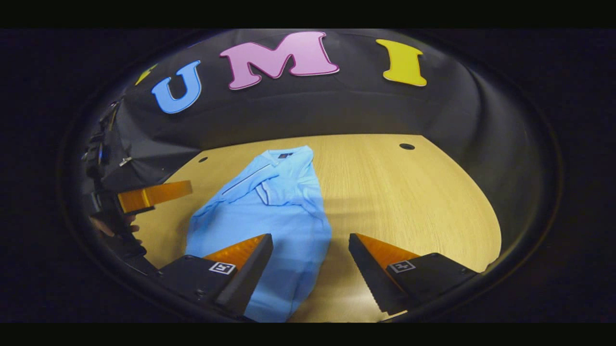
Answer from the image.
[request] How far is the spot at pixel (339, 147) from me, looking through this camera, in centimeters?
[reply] roughly 50.5 cm
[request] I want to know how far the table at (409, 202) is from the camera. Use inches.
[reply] roughly 10.7 in
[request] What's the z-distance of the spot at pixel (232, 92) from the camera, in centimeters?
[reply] roughly 42.6 cm
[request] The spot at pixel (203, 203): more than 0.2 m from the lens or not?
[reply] yes
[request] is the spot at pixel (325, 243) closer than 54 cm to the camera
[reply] yes
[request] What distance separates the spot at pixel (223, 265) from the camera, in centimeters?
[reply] roughly 6.9 cm
